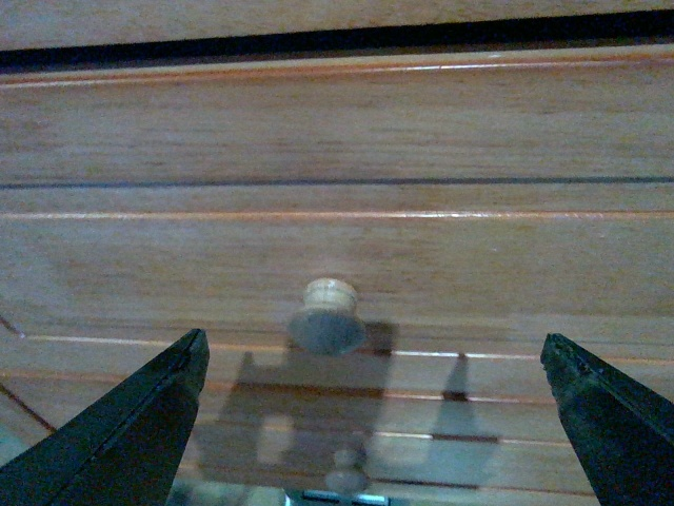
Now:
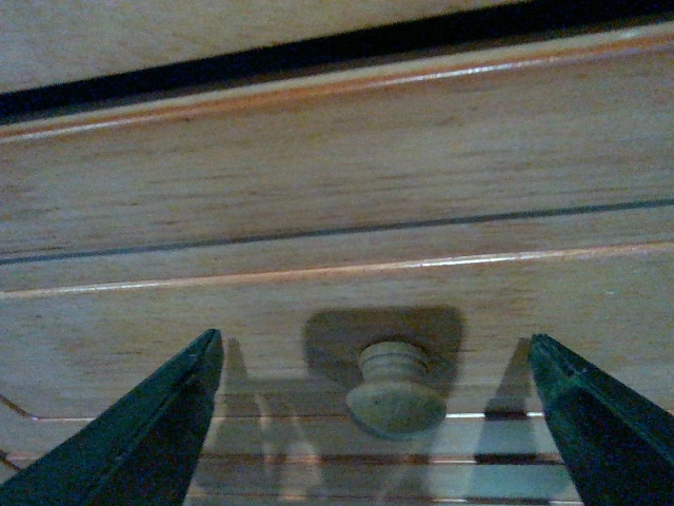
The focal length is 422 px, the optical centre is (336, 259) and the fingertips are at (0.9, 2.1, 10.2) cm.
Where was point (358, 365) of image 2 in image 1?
[302, 295]
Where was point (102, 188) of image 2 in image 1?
[106, 131]
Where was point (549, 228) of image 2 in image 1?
[446, 193]
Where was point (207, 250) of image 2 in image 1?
[186, 190]
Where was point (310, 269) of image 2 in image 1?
[266, 212]
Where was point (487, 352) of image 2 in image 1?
[404, 294]
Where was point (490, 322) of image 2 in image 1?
[405, 267]
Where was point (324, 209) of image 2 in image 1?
[279, 163]
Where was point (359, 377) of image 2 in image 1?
[301, 304]
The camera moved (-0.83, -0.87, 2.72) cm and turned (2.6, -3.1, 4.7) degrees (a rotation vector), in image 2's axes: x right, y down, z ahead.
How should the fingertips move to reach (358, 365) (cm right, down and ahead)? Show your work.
Same point in image 1: (302, 295)
Lens distortion: small
Without the rotation = (302, 295) rotated by (-2.6, 3.1, -4.7) degrees = (329, 316)
Parallax in y = 316 - 365 = -49 px
Pixels from centre = 316 - 259 = 57 px
Depth = (focal length × move down - pixels from centre × move ahead) / parallax = (422 × (-0.87) - 57 × 2.72) / (-49) = (-367.14 - 155.04) / (-49) = -522.18 / (-49) = 10.7 cm
Right of the camera = (x - centre x) × depth / focal length = (358 - 336) × 10.7 / 422 = 0.6 cm
Down from the camera = (y - centre y) × depth / focal length = (365 - 259) × 10.7 / 422 = 2.7 cm
Offset = (right, down, depth) - fingertips = (0.6, 2.7, 10.7) - (0.9, 2.1, 10.2) = (-0.3, 0.6, 0.5) cm
Between the fingers? yes
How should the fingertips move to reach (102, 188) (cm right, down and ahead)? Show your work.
Same point in image 1: (106, 131)
Lens distortion: small, but the point shifts too little to triangulate reliably
Depth ≈ 8.3 cm
Right of the camera = (x - centre x) × depth / focal length = (102 - 336) × 8.3 / 422 = -4.6 cm
Down from the camera = (y - centre y) × depth / focal length = (188 - 259) × 8.3 / 422 = -1.4 cm
Offset = (right, down, depth) - fingertips = (-4.6, -1.4, 8.3) - (0.9, 2.1, 10.2) = (-5.5, -3.5, -1.9) cm
Between the fingers? no
